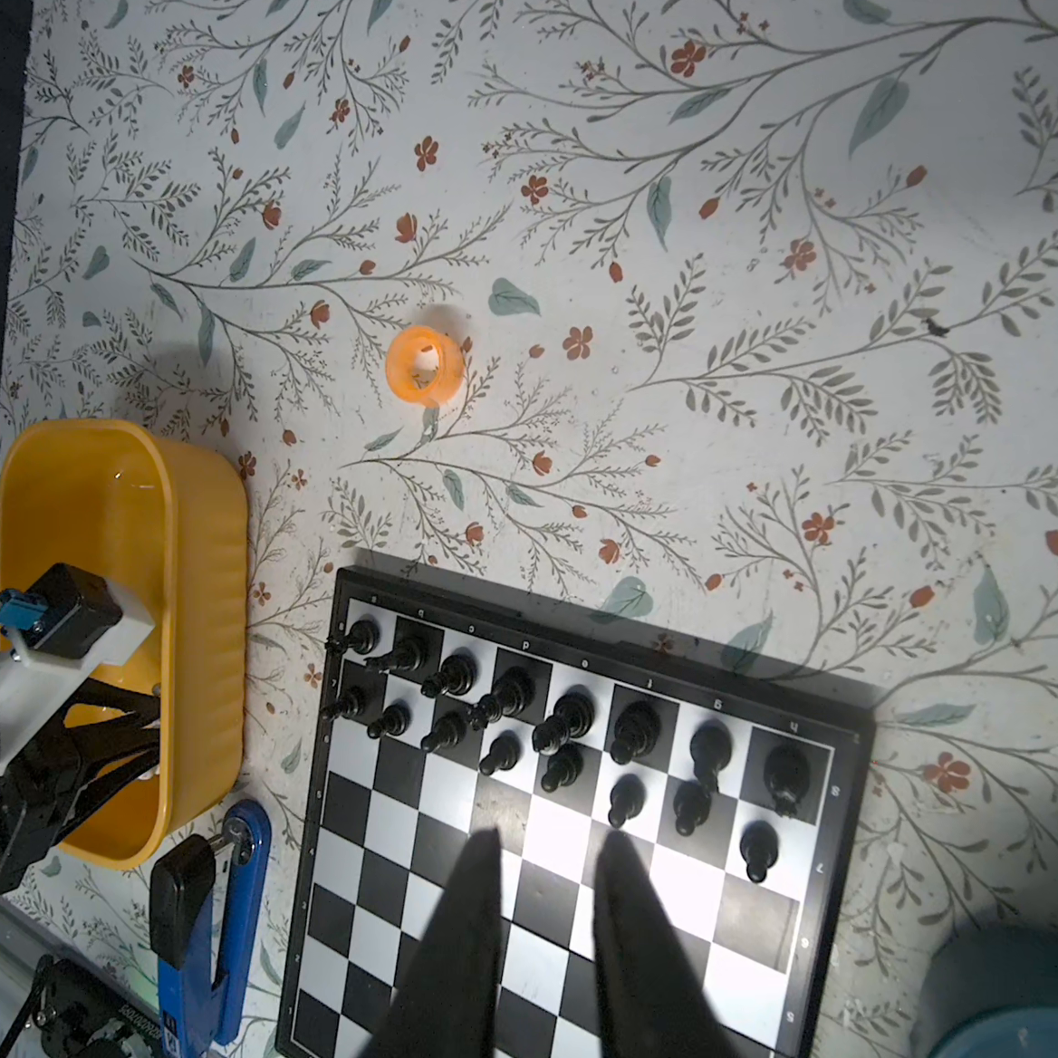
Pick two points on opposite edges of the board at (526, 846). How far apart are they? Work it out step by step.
Actual size ≈ 28.4 cm
Opposite edges: (307, 817), (841, 889)
Size in pixels = sqrt((841 - 307)^2 + (889 - 817)^2) = 539 px
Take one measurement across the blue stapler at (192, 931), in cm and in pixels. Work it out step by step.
Actual size ≈ 6.6 cm
Opposite edges: (149, 926), (253, 940)
Size in pixels = sqrt((253 - 149)^2 + (940 - 926)^2) = 105 px
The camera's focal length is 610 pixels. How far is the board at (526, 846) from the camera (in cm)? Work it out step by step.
Distance = focal length * actual size / size in pixels = 610 * 28.4 / 539 = 32.1 cm
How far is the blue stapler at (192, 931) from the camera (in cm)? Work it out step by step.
Distance = focal length * actual size / size in pixels = 610 * 6.6 / 105 = 38.3 cm
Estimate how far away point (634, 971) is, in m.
0.065
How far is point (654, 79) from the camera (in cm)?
29.5
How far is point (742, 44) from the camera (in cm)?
28.0
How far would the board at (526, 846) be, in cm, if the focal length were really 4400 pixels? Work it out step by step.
Distance = focal length * actual size / size in pixels = 4400 * 28.4 / 539 = 231.8 cm
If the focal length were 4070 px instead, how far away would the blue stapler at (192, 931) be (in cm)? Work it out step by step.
Distance = focal length * actual size / size in pixels = 4070 * 6.6 / 105 = 255.8 cm
